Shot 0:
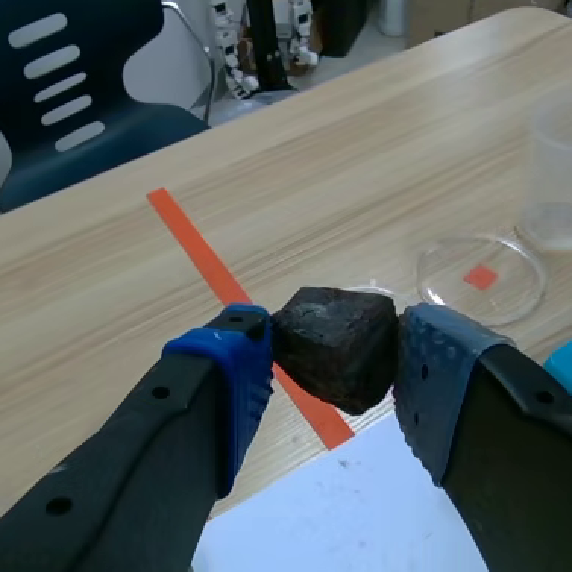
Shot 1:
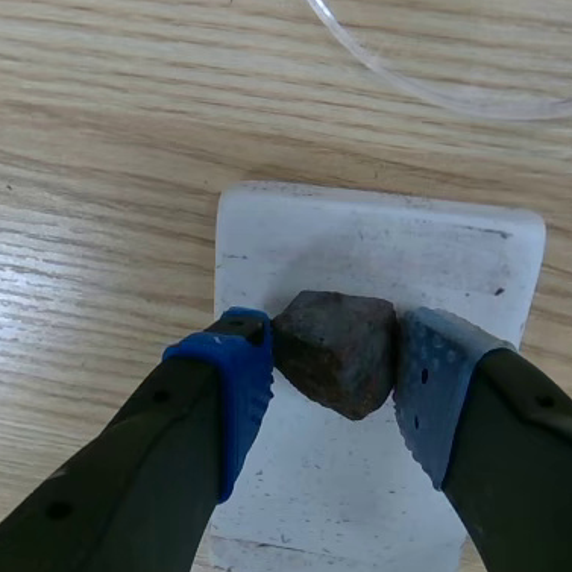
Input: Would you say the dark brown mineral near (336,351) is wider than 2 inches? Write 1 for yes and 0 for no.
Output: 0
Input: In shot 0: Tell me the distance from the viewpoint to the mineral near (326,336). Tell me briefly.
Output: In camera coordinates, the mineral near (326,336) has a depth of 5.2 inches.
